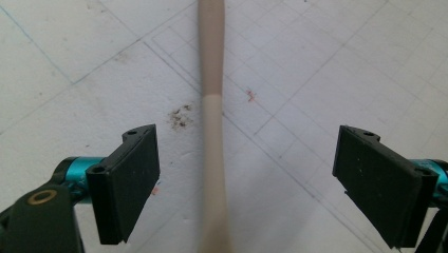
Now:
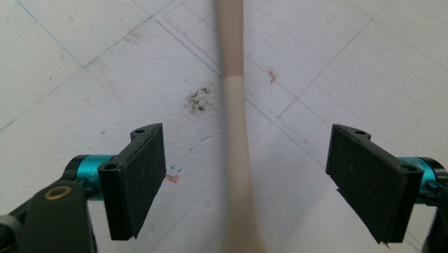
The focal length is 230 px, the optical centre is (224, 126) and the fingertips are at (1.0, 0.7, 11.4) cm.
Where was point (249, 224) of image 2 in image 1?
[224, 236]
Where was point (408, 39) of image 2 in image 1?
[376, 64]
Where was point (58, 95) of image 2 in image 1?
[46, 109]
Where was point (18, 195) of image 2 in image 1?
out of view
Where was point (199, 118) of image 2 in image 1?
[179, 134]
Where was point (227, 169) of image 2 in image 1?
[204, 182]
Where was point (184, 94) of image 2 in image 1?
[167, 110]
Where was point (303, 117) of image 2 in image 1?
[279, 134]
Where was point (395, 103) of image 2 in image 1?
[365, 122]
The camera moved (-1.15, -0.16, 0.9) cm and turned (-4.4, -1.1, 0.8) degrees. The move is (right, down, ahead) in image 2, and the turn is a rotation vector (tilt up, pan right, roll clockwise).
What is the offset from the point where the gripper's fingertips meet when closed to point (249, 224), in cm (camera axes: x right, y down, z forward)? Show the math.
In image 1: (224, 236)
Lens distortion: small
Corrected for the turn = (224, 236) rotated by (4.4, 1.1, -0.8) degrees = (230, 215)
Parallax in x = 230 − 249 = -19 px
Pixels from centre = 230 − 224 = 6 px
Depth = (focal length × move right − pixels from centre × move ahead) ÷ parallax = (230 × (-1.15) − 6 × 0.9) ÷ (-19) = (-264.5 − 5.4) ÷ (-19) = -269.9 ÷ (-19) = 14.2 cm
Right of the camera = (x − centre x) × depth ÷ focal length = (249 − 224) × 14.2 ÷ 230 = 1.5 cm
Down from the camera = (y − centre y) × depth ÷ focal length = (224 − 126) × 14.2 ÷ 230 = 6.1 cm
Offset = (right, down, depth) − fingertips = (1.5, 6.1, 14.2) − (1.0, 0.7, 11.4) = (0.5, 5.4, 2.8) cm
Between the fingers? no
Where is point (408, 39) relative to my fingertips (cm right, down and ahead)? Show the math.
In image 1: (376, 64)
Lens distortion: small
Corrected for the turn = (376, 64) rotated by (4.4, 1.1, -0.8) degrees = (385, 41)
Parallax in x = 385 − 408 = -23 px
Pixels from centre = 385 − 224 = 161 px
Depth = (focal length × move right − pixels from centre × move ahead) ÷ parallax = (230 × (-1.15) − 161 × 0.9) ÷ (-23) = (-264.5 − 144.9) ÷ (-23) = -409.4 ÷ (-23) = 17.8 cm
Right of the camera ≈ 14.4 cm
Down from the camera ≈ -6.8 cm
Offset = (right, down, depth) − fingertips = (14.4, -6.8, 17.8) − (1.0, 0.7, 11.4) = (13.4, -7.5, 6.4) cm
Between the fingers? no
